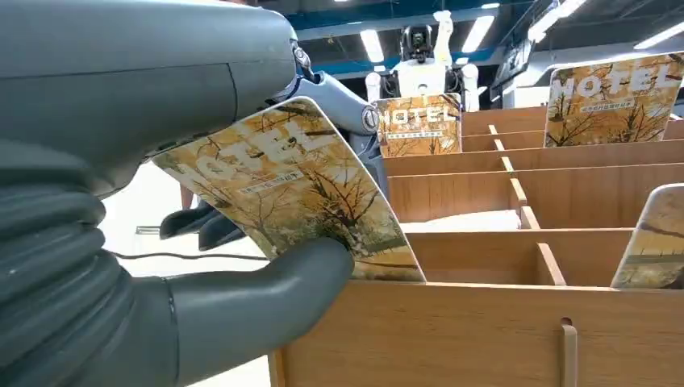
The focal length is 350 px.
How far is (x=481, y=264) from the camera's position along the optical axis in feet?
0.441

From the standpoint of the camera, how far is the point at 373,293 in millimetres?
118

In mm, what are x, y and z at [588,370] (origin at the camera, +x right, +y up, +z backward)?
(76, -54, -106)

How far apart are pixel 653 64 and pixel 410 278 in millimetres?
149

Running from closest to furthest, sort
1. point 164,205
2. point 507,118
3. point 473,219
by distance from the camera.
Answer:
point 473,219 → point 507,118 → point 164,205

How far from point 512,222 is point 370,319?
8.0cm

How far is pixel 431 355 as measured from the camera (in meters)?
0.118

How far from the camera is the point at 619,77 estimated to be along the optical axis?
0.529 ft

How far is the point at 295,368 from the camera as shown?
0.133 meters

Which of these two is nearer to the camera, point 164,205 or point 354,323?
point 354,323

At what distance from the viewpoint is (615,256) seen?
125mm

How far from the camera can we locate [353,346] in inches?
4.90

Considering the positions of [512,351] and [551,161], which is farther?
[551,161]

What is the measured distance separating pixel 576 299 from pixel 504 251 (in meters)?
0.031

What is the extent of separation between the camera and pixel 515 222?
154mm

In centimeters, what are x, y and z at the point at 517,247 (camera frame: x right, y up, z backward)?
(6.6, -2.0, -13.1)

